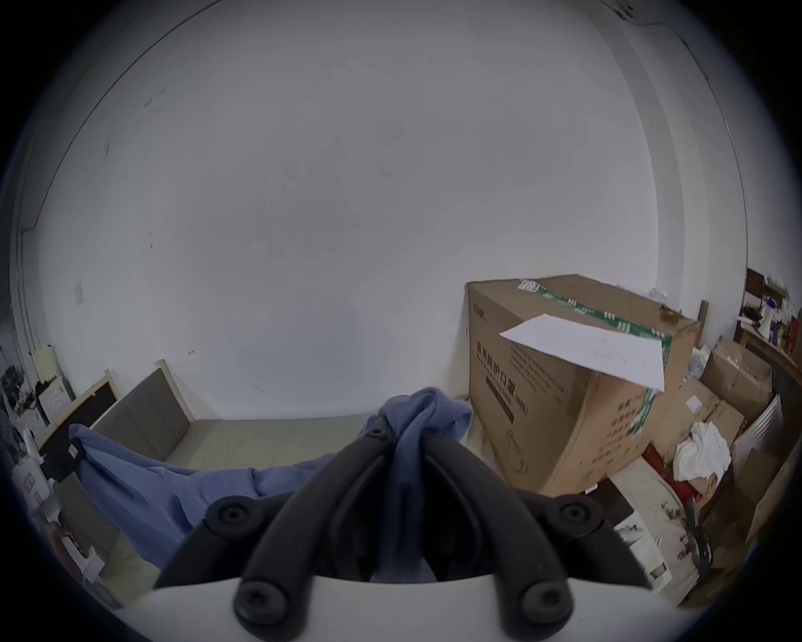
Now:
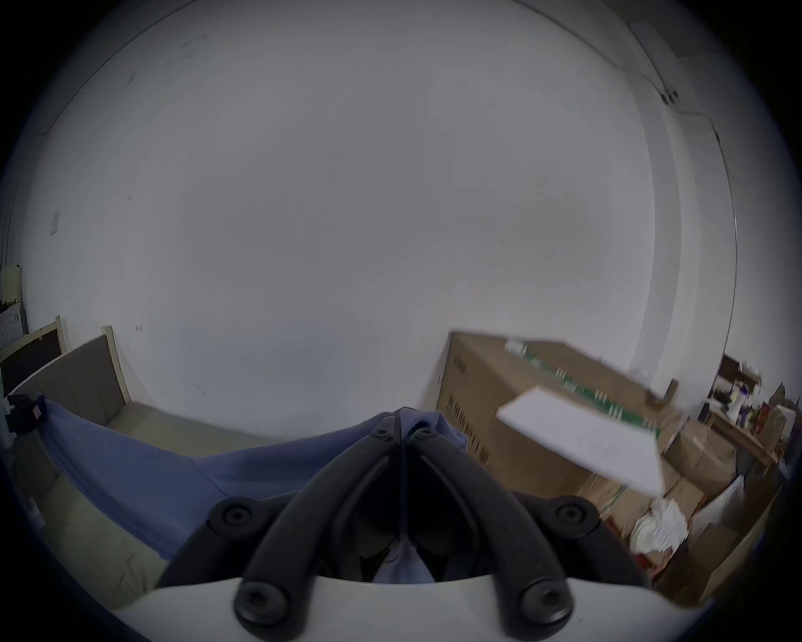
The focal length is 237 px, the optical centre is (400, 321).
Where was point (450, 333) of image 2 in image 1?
[466, 286]
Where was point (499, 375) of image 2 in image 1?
[509, 311]
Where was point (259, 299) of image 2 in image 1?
[294, 295]
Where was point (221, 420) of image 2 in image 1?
[281, 411]
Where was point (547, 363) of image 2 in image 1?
[559, 295]
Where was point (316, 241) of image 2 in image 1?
[330, 235]
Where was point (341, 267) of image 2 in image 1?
[357, 251]
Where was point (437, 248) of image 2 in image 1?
[435, 214]
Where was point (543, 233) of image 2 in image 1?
[531, 177]
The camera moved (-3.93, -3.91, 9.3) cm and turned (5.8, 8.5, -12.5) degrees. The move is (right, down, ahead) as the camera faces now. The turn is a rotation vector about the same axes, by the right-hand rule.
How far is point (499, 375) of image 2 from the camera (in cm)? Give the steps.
In image 1: (509, 311)
Lens distortion: small
Without the rotation = (509, 311) rotated by (-5.8, -8.5, 12.5) degrees = (467, 354)
Parallax in x = 467 - 499 = -32 px
Pixels from centre = 467 - 400 = 67 px
Depth = (focal length · move right - pixels from centre · move ahead) / parallax = (237 · (-3.93) - 67 · 9.3) / (-32) = (-931.41 - 623.1) / (-32) = -1554.51 / (-32) = 48.6 cm
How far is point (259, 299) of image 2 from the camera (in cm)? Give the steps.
In image 1: (294, 295)
Lens distortion: too large to triangulate
Estimated depth ≈ 65.9 cm
